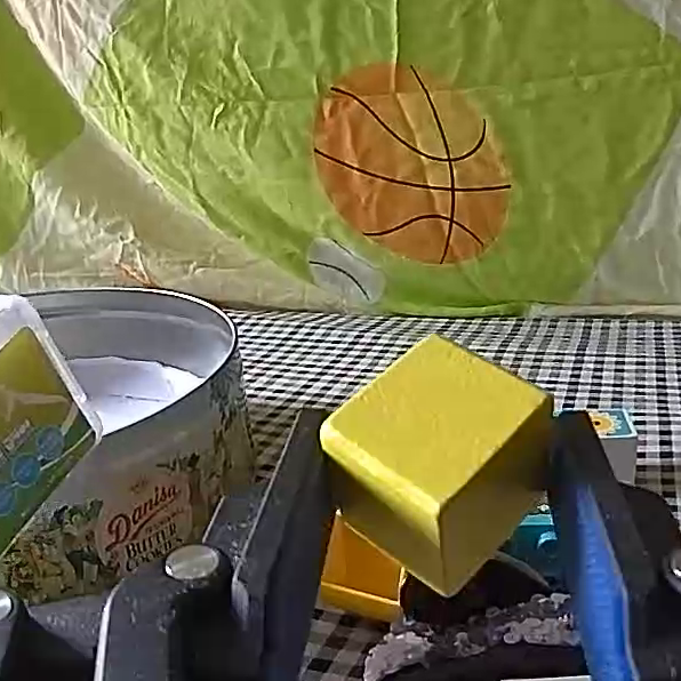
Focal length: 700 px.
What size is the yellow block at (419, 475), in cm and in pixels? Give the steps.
Real size ≈ 3.4 cm
Opposite edges: (369, 538), (504, 370)
Apparent size = √((504 - 369)² + (538 - 370)²) = 216 px
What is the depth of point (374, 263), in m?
0.578
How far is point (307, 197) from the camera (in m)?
0.564
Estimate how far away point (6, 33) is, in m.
0.591
